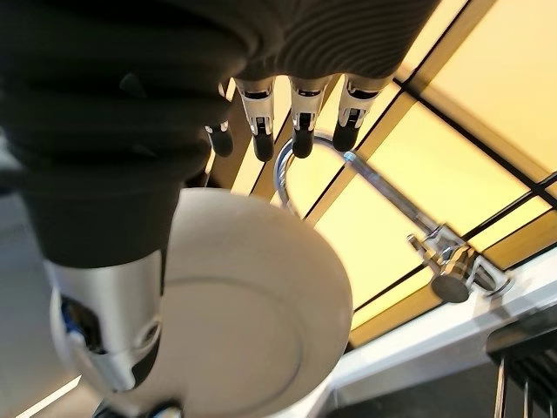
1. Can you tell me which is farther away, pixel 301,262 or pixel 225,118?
pixel 301,262
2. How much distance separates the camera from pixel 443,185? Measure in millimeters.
606
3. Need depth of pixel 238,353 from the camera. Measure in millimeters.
205
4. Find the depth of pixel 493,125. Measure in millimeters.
500
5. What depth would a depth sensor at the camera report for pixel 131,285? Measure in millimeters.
68
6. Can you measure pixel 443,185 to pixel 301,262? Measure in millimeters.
568
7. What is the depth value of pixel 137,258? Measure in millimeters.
65
